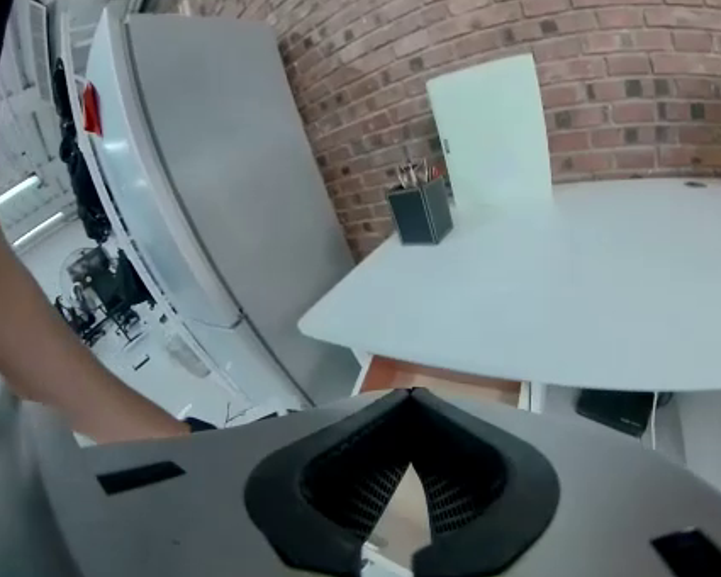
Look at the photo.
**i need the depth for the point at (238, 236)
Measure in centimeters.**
That's 66.0 cm.

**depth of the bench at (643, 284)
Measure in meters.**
Looks like 0.180 m.

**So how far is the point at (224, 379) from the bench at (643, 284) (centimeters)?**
Close to 150.6 cm.

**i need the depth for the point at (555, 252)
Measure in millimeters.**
The depth is 300 mm.

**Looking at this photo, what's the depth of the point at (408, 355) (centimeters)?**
Close to 27.6 cm.

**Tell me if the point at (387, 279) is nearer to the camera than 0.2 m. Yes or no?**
no

